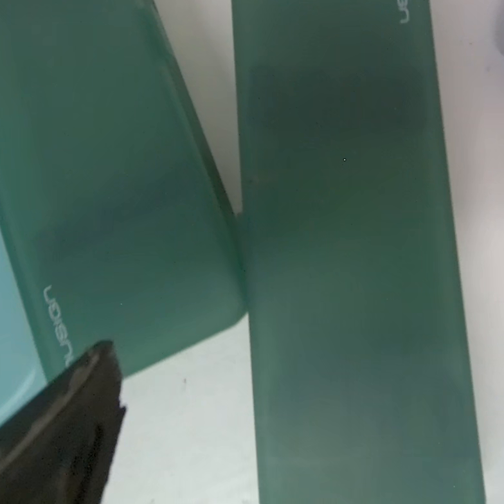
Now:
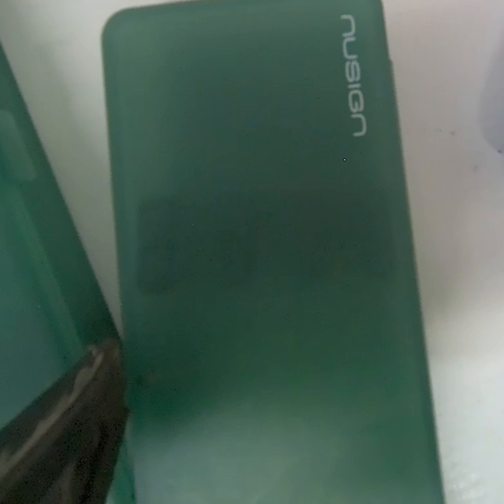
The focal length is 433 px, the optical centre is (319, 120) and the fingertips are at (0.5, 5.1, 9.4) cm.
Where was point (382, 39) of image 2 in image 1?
out of view
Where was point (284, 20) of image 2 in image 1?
out of view
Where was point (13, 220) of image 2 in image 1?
[165, 81]
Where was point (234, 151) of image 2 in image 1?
[317, 34]
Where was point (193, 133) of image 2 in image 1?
[289, 21]
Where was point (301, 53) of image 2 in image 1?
out of view
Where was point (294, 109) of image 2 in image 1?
[359, 6]
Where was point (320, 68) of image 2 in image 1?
out of view
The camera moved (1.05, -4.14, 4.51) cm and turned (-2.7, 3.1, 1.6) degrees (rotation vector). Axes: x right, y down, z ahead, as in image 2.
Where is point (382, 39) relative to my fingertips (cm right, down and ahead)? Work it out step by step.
Same point in image 1: out of view, so can't triangulate
Estimated depth: about 10.6 cm
Right of the camera = (x - centre x) * depth / focal length = (382 - 319) * 10.6 / 433 = 1.5 cm
Down from the camera = (y - centre y) * depth / focal length = (39 - 120) * 10.6 / 433 = -2.0 cm
Offset = (right, down, depth) - fingertips = (1.5, -2.0, 10.6) - (0.5, 5.1, 9.4) = (1.0, -7.1, 1.2) cm
Would closing now pinch that exact spot? no
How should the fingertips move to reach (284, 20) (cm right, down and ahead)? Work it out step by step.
Same point in image 1: out of view, so can't triangulate
Estimated depth: about 10.5 cm
Right of the camera = (x - centre x) * depth / focal length = (284 - 319) * 10.5 / 433 = -0.8 cm
Down from the camera = (y - centre y) * depth / focal length = (20 - 120) * 10.5 / 433 = -2.4 cm
Offset = (right, down, depth) - fingertips = (-0.8, -2.4, 10.5) - (0.5, 5.1, 9.4) = (-1.3, -7.5, 1.1) cm
Would closing now pinch that exact spot? no
